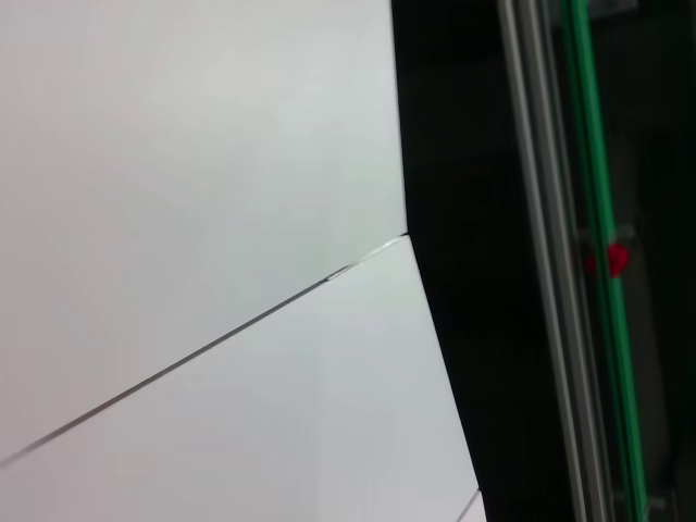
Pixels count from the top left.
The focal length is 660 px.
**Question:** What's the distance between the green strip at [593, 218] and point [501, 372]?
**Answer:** About 88 centimeters

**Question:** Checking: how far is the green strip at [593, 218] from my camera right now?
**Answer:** About 204 centimeters

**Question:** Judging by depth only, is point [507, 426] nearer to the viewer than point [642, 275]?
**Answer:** Nope

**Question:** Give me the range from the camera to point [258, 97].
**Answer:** About 67 centimeters

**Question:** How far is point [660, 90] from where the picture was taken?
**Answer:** About 219 centimeters

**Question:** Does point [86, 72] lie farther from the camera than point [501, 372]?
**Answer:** Nope

